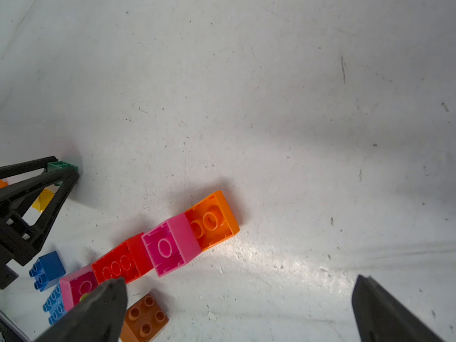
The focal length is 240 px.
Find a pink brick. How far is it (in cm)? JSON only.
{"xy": [172, 245], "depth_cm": 17.1}
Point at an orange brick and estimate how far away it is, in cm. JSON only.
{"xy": [210, 215], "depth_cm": 18.3}
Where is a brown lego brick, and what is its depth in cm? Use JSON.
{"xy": [146, 320], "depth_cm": 21.2}
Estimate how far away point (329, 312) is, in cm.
15.5
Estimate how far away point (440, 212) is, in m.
0.125
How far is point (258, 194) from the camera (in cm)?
17.2
